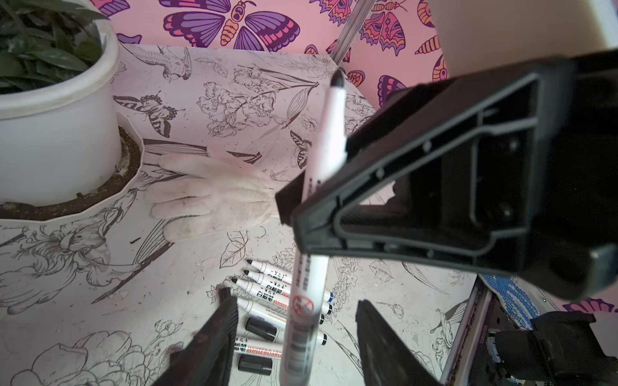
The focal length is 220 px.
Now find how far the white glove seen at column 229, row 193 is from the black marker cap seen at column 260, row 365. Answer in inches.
Approximately 7.8 inches
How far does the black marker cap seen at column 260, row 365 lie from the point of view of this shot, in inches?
Approximately 9.0 inches
